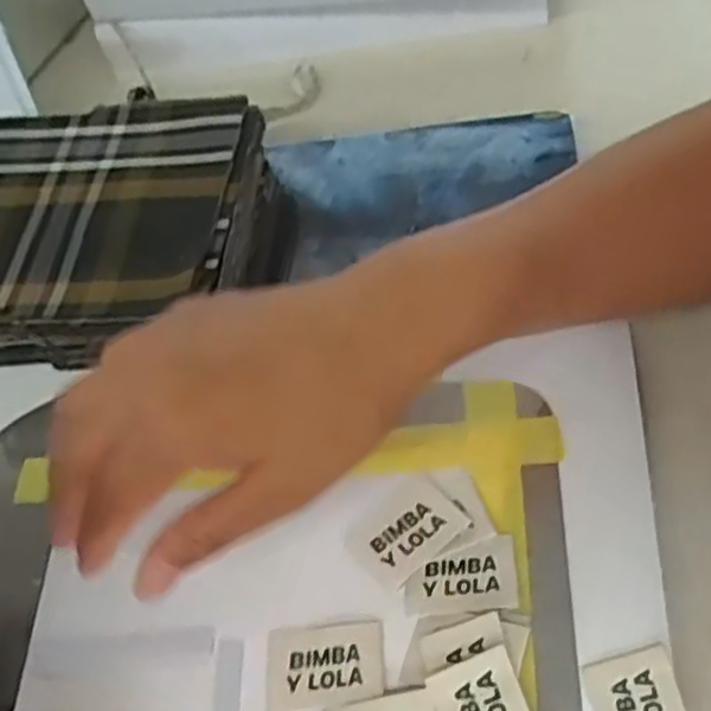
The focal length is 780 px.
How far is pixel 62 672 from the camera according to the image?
13.62 inches

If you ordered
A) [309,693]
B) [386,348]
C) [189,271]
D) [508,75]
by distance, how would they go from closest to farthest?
1. [386,348]
2. [309,693]
3. [189,271]
4. [508,75]

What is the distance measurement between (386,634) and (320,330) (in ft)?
0.444

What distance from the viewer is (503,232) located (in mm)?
307

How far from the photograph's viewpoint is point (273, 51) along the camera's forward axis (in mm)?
598

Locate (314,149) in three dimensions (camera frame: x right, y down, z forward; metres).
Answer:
(-0.021, -0.122, 0.511)

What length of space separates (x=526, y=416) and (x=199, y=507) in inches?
6.28

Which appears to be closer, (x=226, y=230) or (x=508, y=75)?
(x=226, y=230)

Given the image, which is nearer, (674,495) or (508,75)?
(674,495)

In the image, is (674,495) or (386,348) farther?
(674,495)

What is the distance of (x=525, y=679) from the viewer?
28.5 centimetres

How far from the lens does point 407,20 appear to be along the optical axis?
562mm

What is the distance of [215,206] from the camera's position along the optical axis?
17.15 inches

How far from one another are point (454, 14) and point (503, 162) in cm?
13.1

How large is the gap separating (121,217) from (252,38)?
0.210 metres

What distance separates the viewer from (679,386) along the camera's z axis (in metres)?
0.360

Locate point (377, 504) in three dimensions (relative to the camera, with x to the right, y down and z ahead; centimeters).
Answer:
(1.0, 6.9, 35.3)

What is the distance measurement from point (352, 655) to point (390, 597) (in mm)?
29

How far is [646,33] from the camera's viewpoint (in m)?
0.545

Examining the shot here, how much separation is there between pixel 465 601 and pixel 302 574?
7.4 cm

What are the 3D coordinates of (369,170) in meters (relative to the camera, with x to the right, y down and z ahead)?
(0.011, -0.109, 0.497)

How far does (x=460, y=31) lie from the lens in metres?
0.563

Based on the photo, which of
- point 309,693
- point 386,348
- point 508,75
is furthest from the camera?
point 508,75
